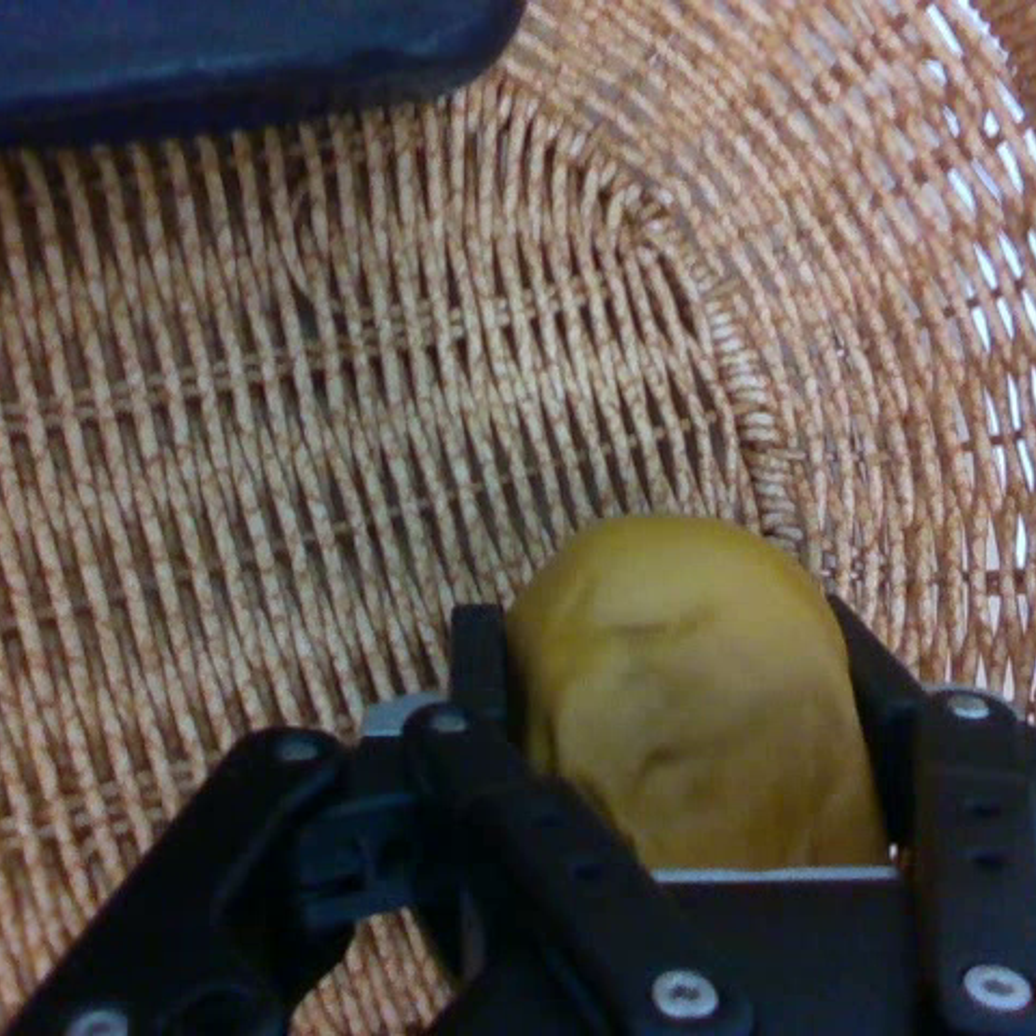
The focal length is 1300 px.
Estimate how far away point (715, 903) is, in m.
0.11
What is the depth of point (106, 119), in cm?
17.8
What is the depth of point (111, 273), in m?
0.20
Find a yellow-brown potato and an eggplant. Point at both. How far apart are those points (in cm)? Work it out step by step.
Yellow-brown potato: at (685, 691), depth ~ 15.5 cm
Eggplant: at (70, 67), depth ~ 17.0 cm
Offset in the image plane ~ 11.0 cm
Depth offset = 17.0 - 15.5 = 1.5 cm
Straight-line distance = sqrt(offset in the image plane**2 + depth offset**2) = sqrt(11.0**2 + 1.5**2) = 11.1 cm
